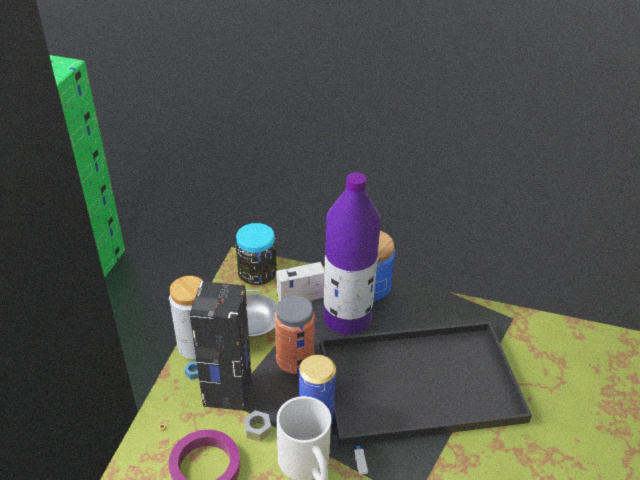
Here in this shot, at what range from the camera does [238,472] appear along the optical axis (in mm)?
1062

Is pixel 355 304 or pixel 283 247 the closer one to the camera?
pixel 355 304

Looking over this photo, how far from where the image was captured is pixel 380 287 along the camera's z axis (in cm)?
131.7

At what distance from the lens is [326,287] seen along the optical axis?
1.239m

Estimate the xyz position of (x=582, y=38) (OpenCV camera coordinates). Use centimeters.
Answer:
(151.0, -115.9, 414.0)

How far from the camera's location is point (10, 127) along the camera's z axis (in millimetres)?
1215

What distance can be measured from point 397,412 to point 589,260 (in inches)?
70.98

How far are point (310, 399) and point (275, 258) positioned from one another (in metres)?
0.368

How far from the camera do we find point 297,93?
3.605 meters

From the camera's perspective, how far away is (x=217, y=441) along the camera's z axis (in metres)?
1.090

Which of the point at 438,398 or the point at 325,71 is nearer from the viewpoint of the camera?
the point at 438,398

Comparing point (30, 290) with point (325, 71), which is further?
point (325, 71)

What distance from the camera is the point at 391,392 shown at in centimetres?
118.2

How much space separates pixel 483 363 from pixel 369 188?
1841mm

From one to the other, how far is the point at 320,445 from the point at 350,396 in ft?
0.556

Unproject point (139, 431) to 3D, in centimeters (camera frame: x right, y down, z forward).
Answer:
(-28.1, 29.8, 112.1)

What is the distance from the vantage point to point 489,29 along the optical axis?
4207 millimetres
